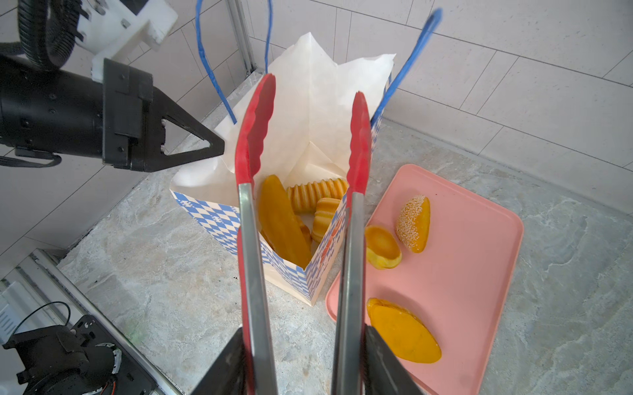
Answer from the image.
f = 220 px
### How far into the scene is pixel [516, 314], counting from the camera, in cm? Round it. Write numbers in words.
Forty centimetres.

### Is pixel [515, 114] at a shallower depth than pixel [320, 60]? Yes or no?
No.

### What's the length of the vector from pixel [464, 53] to pixel [565, 188], in cm? Round it. Write numbers in words.
Thirty-eight centimetres.

### From where this photo was taken, how far away is pixel [497, 314], in cm? Round it. Write numbers in words.
Thirty-nine centimetres.

### Where along the depth axis is pixel [565, 188], counting from the camera, in cm? Round it. Write numbers in words.
Fifty-one centimetres.

